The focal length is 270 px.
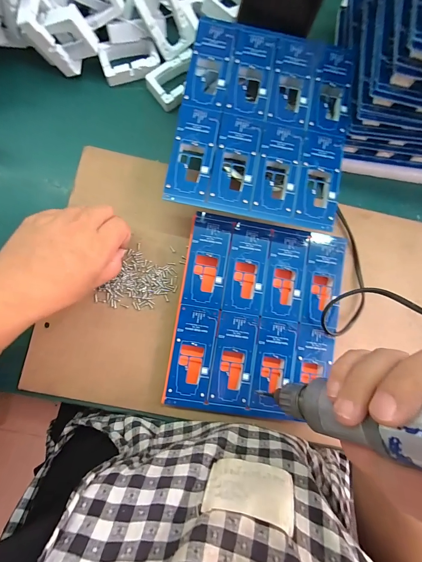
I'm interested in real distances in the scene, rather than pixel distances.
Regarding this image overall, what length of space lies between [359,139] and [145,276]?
0.884 ft

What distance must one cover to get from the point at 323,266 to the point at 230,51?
232 millimetres

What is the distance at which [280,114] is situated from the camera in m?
0.266

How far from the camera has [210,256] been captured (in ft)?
0.914

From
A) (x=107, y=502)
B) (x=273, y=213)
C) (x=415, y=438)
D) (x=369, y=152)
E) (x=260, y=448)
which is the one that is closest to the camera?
(x=415, y=438)

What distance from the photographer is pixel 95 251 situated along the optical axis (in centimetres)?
22.7

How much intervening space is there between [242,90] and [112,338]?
279 mm

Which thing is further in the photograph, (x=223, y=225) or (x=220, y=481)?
(x=223, y=225)

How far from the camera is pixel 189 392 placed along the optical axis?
0.264 metres

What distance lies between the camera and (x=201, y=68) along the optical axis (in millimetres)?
263

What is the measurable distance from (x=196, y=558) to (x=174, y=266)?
223 mm

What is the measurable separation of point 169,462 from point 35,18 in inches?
15.85

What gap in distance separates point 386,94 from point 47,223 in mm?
309

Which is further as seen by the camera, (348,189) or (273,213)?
(348,189)

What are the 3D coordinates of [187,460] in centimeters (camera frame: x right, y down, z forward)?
(-1.7, 13.0, 19.8)

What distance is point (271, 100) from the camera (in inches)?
10.51

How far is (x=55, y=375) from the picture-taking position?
281 millimetres

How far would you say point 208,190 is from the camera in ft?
0.830

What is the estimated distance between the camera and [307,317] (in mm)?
283

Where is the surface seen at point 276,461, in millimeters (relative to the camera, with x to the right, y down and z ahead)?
(50, 139, 211)

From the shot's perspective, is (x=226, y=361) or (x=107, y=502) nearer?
(x=107, y=502)

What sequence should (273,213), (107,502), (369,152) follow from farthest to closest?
(369,152) → (273,213) → (107,502)

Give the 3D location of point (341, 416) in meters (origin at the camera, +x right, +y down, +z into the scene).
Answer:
(0.070, 0.073, 0.148)
